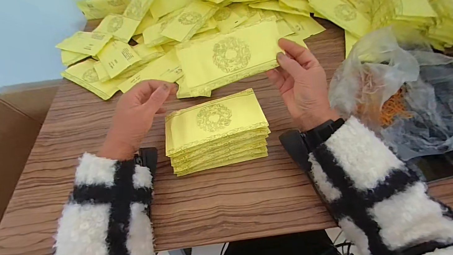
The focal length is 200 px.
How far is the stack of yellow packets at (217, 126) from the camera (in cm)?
36.6
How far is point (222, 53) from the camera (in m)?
0.326
